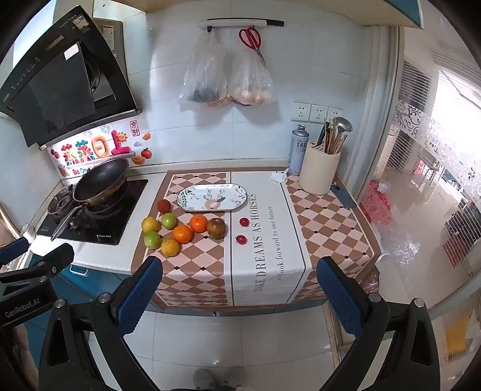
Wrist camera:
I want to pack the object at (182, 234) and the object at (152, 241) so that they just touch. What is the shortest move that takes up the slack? around 45 mm
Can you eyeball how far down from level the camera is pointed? around 41°
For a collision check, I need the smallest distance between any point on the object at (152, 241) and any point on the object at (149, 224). around 24 mm
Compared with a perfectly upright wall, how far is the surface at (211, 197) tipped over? around 90°
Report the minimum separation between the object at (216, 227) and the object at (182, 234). around 56 mm
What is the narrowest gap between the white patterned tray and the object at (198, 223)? around 78 mm
